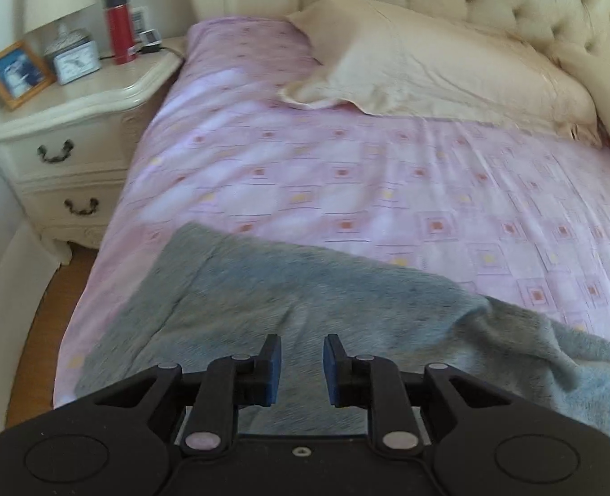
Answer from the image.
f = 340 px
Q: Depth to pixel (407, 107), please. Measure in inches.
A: Pixel (407, 107) appears at a camera distance of 16.8 in.
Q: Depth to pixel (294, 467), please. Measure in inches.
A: Pixel (294, 467) appears at a camera distance of 2.0 in.
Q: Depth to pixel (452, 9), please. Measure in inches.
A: Pixel (452, 9) appears at a camera distance of 22.8 in.
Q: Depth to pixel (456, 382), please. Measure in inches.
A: Pixel (456, 382) appears at a camera distance of 3.2 in.
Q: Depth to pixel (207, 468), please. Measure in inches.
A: Pixel (207, 468) appears at a camera distance of 1.9 in.
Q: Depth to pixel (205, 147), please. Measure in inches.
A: Pixel (205, 147) appears at a camera distance of 13.6 in.
